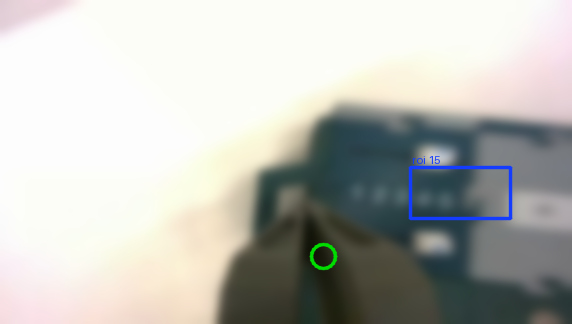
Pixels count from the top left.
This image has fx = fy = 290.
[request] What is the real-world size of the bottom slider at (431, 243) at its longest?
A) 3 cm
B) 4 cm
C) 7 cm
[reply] A
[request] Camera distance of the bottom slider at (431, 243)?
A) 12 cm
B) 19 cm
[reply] B
